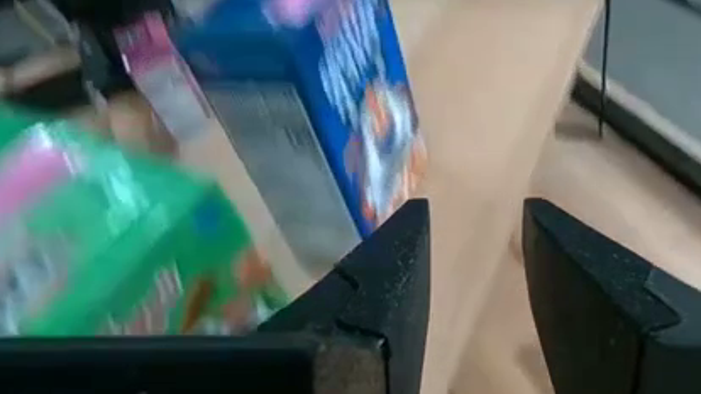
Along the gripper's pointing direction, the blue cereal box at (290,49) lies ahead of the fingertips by 6.2 cm.
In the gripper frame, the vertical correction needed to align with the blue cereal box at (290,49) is 2.0 cm up.
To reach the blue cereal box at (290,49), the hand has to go left.
